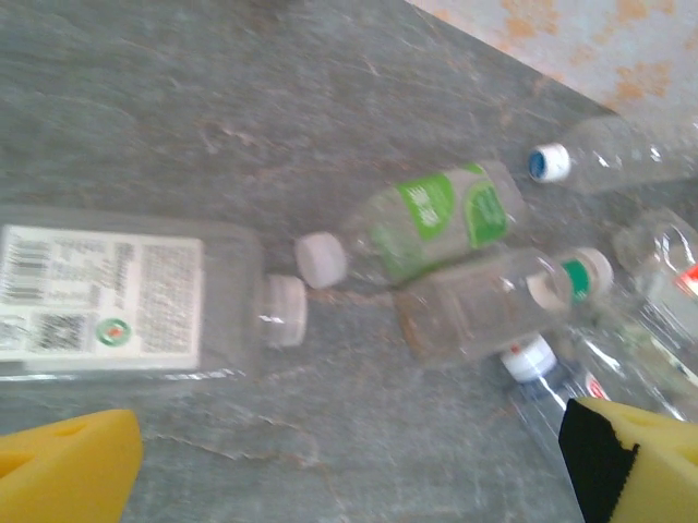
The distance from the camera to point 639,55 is 41.3 centimeters.
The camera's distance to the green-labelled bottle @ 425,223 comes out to 26.3 centimeters.
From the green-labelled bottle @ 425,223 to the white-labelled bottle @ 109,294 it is 17.6 centimeters.
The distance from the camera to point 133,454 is 9.3 centimeters.
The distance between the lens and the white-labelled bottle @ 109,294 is 19.7 centimeters.
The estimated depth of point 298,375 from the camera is 26.5 centimeters.
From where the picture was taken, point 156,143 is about 28.1 centimeters away.
